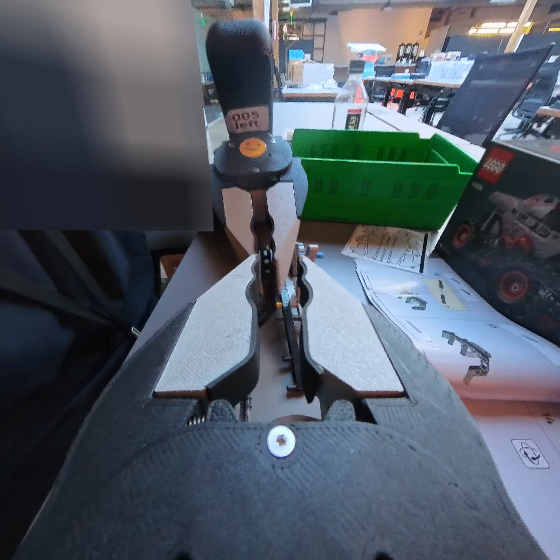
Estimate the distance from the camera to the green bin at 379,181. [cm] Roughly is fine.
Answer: 34
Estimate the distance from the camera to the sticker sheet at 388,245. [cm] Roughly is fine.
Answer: 35
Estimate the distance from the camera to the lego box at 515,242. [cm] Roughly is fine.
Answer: 23
